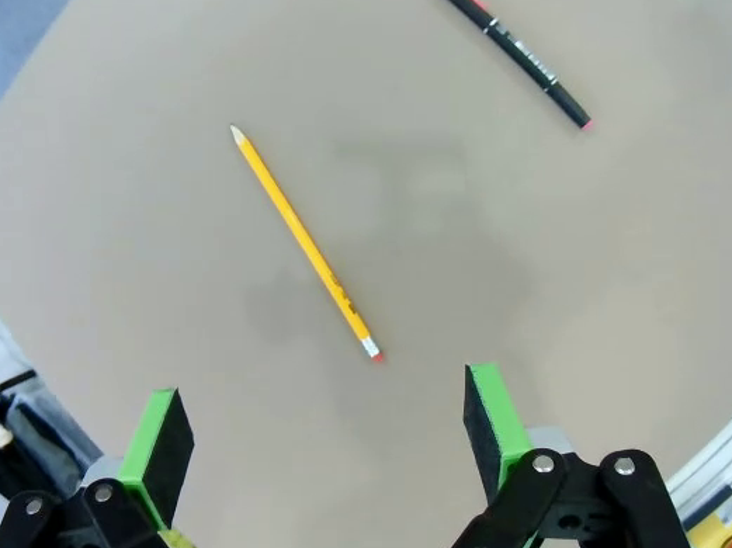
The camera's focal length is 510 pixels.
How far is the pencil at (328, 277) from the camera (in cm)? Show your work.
Real size: about 18.5 cm
Edges: (233, 126), (380, 360)
Apparent size = sqrt((380 - 233)^2 + (360 - 126)^2) = 276 px
Distance = focal length * real size / apparent size = 510 * 18.5 / 276 = 34.2 cm
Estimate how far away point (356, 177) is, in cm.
32.4
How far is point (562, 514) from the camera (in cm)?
8.6
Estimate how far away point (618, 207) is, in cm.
28.7
